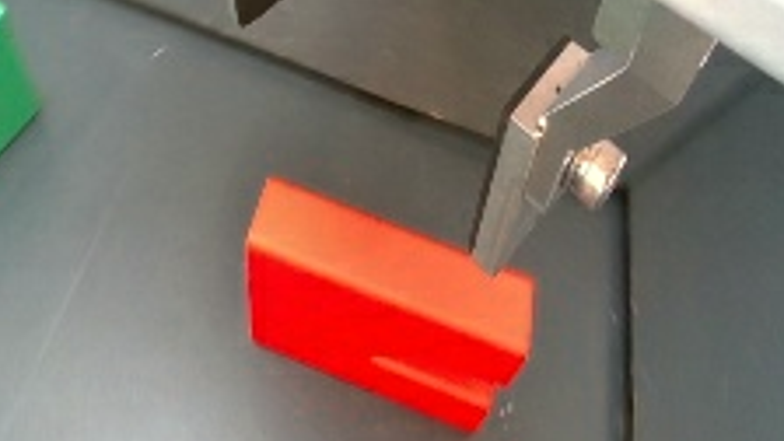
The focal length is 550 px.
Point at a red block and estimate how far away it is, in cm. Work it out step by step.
Position in the image: (404, 316)
Edges: (249, 257), (523, 364)
Span in the image = sqrt((523 - 249)**2 + (364 - 257)**2) = 294 px
True span ~ 9.9 cm
Distance from the camera = focal length * true span / span in the image = 550 * 9.9 / 294 = 18.5 cm
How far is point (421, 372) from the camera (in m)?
0.21
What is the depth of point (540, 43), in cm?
28.4
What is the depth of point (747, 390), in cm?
21.0
